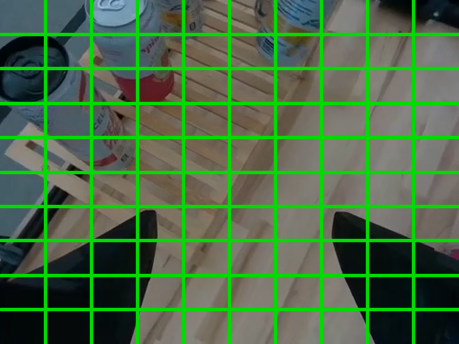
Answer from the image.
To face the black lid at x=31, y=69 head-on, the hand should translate 14 centimetres to the left and 5 centimetres up.
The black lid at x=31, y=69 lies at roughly 21 centimetres from the camera.
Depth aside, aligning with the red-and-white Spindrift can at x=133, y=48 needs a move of 9 centimetres to the left and 7 centimetres up.
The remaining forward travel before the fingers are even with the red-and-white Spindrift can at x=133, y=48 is 20 centimetres.
